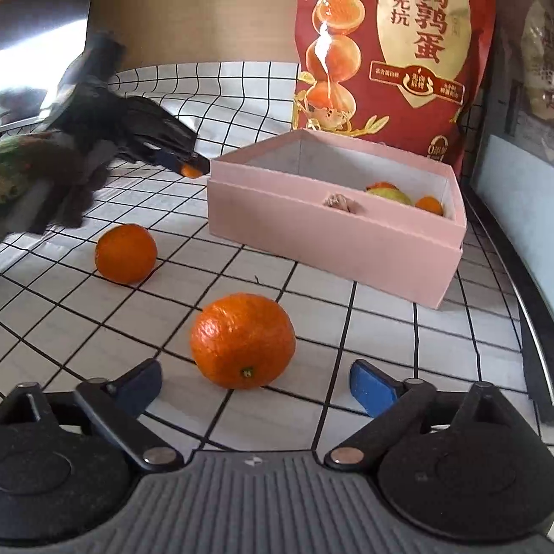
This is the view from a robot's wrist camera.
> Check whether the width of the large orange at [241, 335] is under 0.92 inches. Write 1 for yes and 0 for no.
0
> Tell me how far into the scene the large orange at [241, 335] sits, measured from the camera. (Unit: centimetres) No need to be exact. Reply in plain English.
Measured from the camera, the large orange at [241, 335] is 13 centimetres away.
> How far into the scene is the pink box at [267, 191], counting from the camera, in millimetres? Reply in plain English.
In this image, the depth of the pink box at [267, 191] is roughly 224 millimetres.
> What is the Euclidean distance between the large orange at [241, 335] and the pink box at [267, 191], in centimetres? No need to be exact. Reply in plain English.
distance from the large orange at [241, 335] to the pink box at [267, 191] is roughly 13 centimetres
